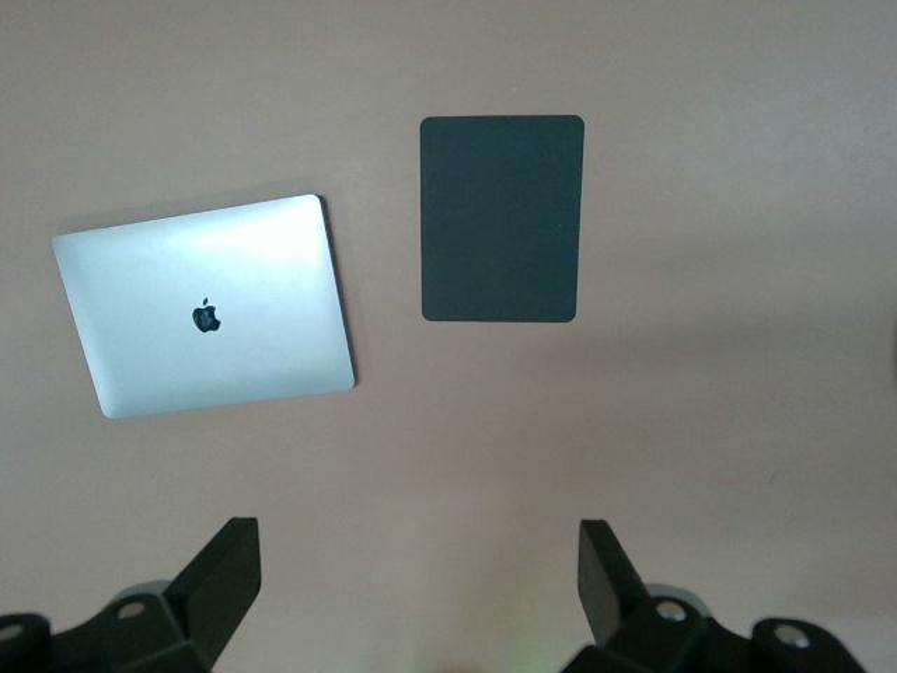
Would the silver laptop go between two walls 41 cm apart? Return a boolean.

true

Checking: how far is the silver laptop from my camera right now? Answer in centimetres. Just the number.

59.2

